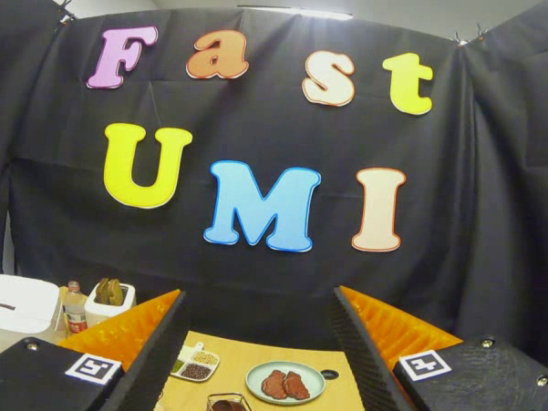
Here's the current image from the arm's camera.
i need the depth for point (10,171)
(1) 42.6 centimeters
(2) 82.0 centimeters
2
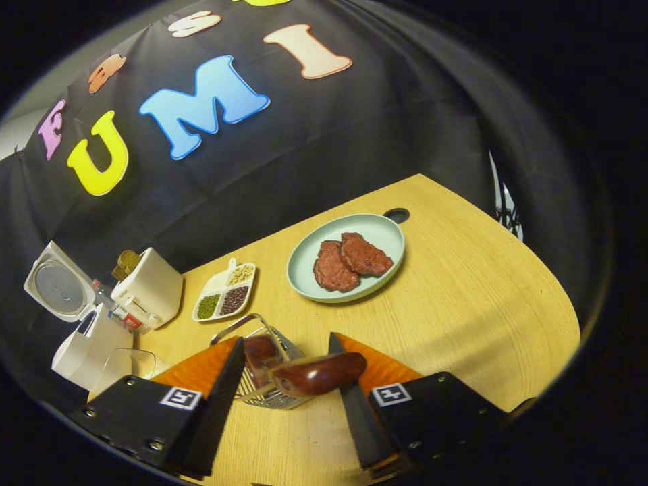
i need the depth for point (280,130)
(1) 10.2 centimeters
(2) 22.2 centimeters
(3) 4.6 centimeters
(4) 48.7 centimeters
4
